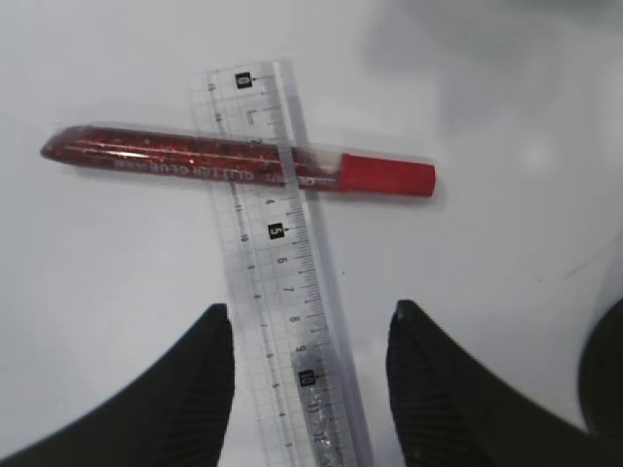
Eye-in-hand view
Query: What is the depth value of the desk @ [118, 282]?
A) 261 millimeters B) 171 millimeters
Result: B) 171 millimeters
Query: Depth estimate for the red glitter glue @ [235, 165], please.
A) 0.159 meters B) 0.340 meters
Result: A) 0.159 meters
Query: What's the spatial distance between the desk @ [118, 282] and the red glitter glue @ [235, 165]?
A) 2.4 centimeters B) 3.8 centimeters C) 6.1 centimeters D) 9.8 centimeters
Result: C) 6.1 centimeters
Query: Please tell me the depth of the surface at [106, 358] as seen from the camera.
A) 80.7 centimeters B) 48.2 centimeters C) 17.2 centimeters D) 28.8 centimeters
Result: C) 17.2 centimeters
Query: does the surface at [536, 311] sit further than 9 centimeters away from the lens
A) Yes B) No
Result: A) Yes
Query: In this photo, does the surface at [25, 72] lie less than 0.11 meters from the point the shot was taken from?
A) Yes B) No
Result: B) No
